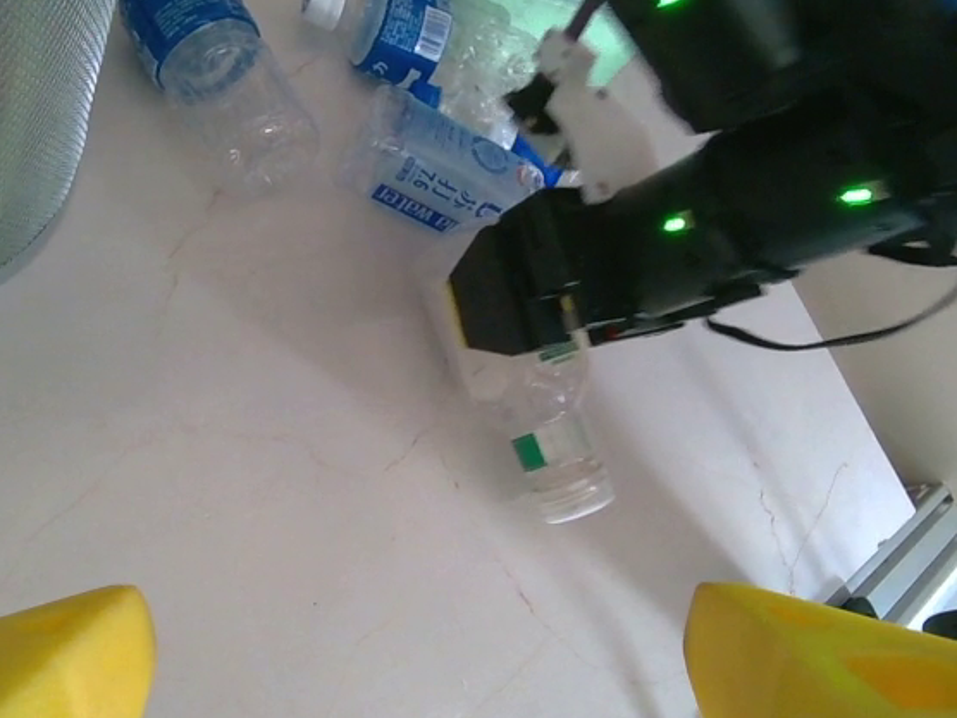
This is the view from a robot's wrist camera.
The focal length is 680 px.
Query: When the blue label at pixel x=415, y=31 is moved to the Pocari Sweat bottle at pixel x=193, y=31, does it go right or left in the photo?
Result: left
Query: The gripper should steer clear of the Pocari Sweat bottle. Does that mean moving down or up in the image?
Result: down
